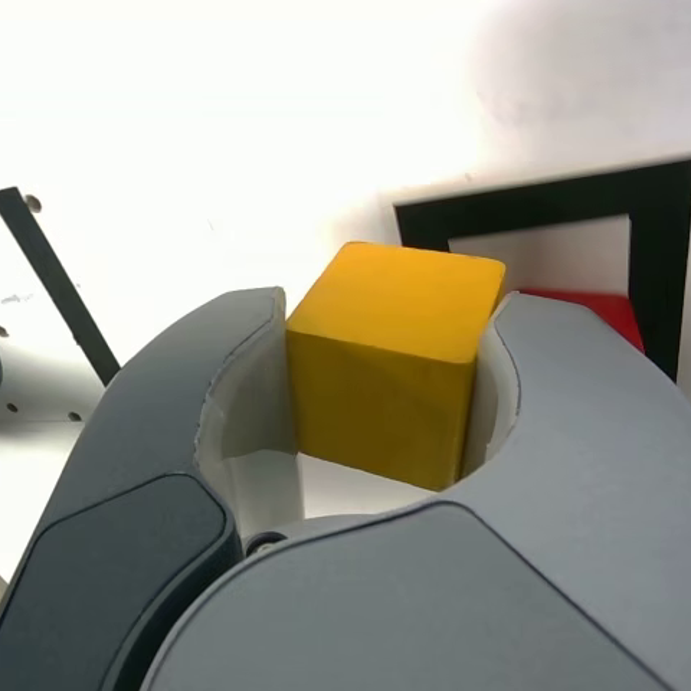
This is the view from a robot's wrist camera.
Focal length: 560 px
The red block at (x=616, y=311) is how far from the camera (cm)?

20.2

